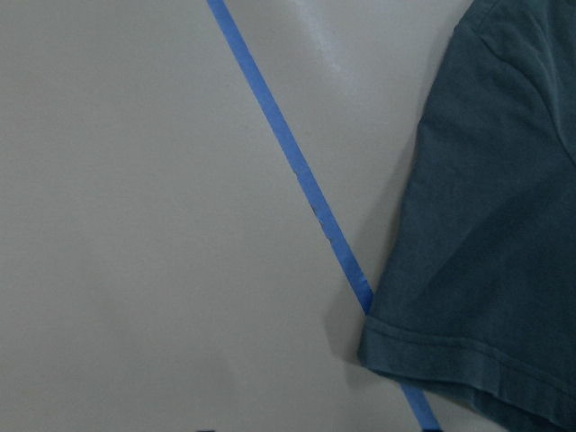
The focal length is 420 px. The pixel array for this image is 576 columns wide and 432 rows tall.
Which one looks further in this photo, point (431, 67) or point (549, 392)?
point (431, 67)

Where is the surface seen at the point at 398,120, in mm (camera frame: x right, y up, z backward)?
(71, 64, -273)

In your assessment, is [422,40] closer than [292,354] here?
No

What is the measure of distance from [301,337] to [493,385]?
0.109 meters

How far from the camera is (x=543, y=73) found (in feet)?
0.944

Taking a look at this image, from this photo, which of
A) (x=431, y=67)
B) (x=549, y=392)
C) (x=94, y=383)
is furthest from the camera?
(x=431, y=67)

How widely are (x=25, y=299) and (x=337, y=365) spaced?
0.166 metres

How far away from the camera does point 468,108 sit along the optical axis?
0.918ft

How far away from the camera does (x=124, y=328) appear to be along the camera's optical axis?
21.6 centimetres

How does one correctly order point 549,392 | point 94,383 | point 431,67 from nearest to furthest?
point 94,383
point 549,392
point 431,67

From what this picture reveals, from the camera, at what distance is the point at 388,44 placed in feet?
0.938

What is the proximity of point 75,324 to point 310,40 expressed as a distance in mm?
221

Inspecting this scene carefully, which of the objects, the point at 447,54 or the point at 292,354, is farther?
the point at 447,54

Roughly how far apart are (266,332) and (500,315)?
13.7 cm

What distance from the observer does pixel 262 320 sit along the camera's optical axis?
0.228m

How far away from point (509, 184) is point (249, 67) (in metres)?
0.182

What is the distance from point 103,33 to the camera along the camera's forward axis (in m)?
0.256

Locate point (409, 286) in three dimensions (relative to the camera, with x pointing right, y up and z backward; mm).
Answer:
(69, -39, -238)

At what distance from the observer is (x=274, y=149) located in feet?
0.833

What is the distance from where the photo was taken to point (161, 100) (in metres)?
0.251

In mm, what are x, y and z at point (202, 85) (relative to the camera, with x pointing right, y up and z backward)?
(-53, 81, -257)

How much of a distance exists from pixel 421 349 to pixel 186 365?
5.02 inches

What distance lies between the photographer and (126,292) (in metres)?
0.221
